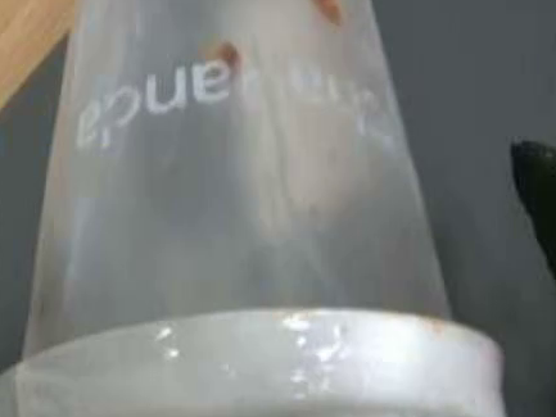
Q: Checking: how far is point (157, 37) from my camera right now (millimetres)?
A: Roughly 113 millimetres.
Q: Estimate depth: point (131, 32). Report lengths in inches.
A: Its depth is about 5 inches.
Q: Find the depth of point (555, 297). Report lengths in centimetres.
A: Its depth is about 16 centimetres.
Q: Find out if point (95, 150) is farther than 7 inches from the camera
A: no
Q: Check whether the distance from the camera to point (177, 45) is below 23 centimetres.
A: yes
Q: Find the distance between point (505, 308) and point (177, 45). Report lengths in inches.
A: 4 inches
